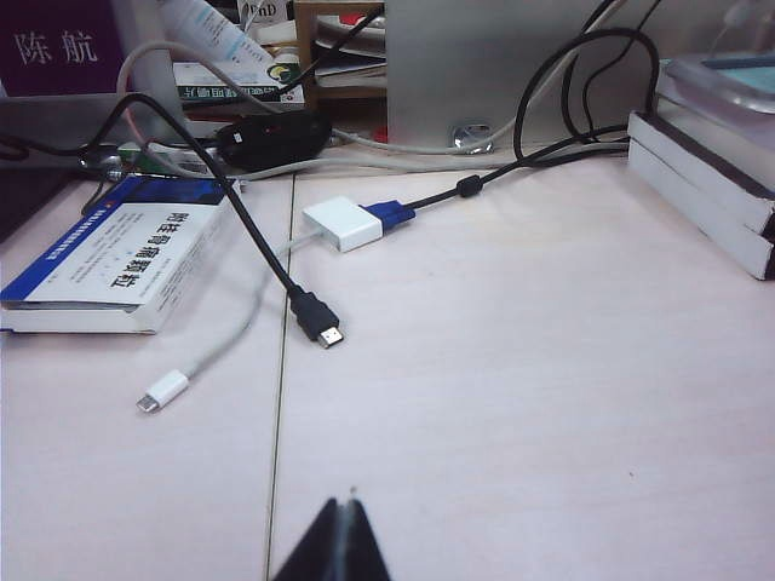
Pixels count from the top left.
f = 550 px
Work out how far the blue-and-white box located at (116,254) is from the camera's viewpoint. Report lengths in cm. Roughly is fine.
approx. 38 cm
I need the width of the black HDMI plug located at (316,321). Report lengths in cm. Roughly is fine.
approx. 2 cm
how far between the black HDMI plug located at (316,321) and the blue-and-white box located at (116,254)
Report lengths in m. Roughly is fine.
approx. 0.16 m
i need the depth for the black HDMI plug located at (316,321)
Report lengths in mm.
approx. 331 mm
